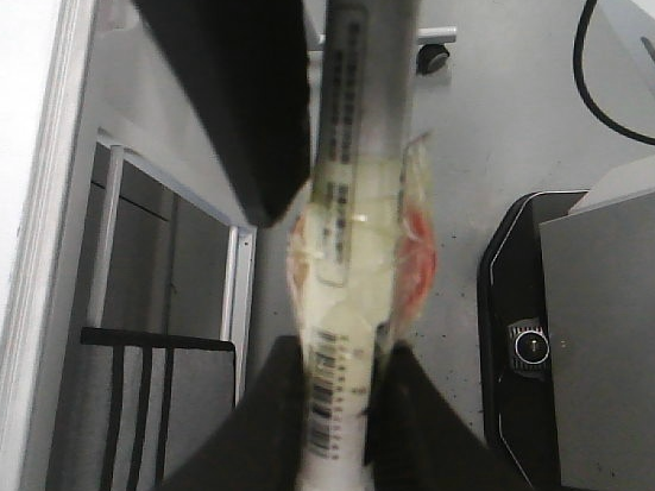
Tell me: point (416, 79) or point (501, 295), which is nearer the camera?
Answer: That's point (501, 295).
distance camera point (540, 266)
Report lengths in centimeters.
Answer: It's 92.6 cm away.
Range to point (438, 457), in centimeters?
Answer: Looks like 7.6 cm.
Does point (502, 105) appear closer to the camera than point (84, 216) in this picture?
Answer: no
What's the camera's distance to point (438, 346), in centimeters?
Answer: It's roughly 103.6 cm from the lens.
